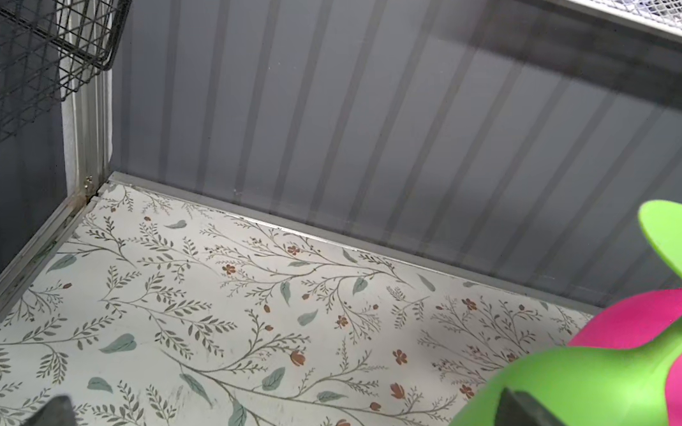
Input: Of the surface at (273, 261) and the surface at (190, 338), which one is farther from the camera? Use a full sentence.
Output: Of the surface at (190, 338) and the surface at (273, 261), the more distant from the viewpoint is the surface at (273, 261).
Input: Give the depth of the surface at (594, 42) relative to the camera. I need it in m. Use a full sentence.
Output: The camera is separated from the surface at (594, 42) by 0.487m.
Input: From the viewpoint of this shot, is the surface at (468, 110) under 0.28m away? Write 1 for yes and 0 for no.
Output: 0
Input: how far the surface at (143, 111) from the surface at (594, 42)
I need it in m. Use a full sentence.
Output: The 3D distance between the surface at (143, 111) and the surface at (594, 42) comes to 0.540m.
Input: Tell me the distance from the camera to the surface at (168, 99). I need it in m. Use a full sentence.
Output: From where the picture was taken, the surface at (168, 99) is about 0.529m away.
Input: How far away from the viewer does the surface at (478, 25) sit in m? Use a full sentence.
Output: The z-distance from the camera to the surface at (478, 25) is 0.476m.
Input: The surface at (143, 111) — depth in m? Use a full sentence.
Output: The distance from the camera to the surface at (143, 111) is 0.539m.
